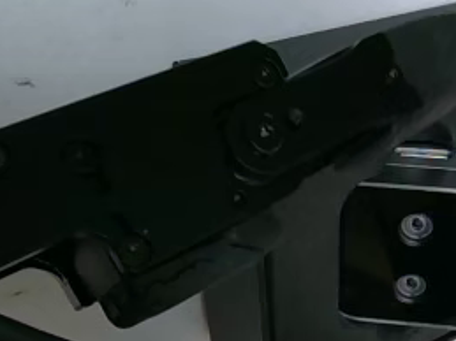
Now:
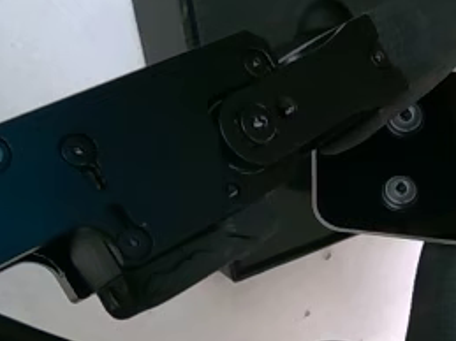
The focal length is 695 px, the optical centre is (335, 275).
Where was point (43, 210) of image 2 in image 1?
on the gripper
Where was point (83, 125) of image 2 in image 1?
on the gripper
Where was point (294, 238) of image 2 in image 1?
out of view
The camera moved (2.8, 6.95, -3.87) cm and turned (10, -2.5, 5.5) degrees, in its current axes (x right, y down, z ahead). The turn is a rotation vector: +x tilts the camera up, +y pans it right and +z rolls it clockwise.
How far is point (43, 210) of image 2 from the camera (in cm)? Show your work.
Match in image 1: it moves with the camera, so can't triangulate
Depth by eye ≈ 7.4 cm
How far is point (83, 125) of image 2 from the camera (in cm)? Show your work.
Match in image 1: it moves with the camera, so can't triangulate
Depth by eye ≈ 7.7 cm
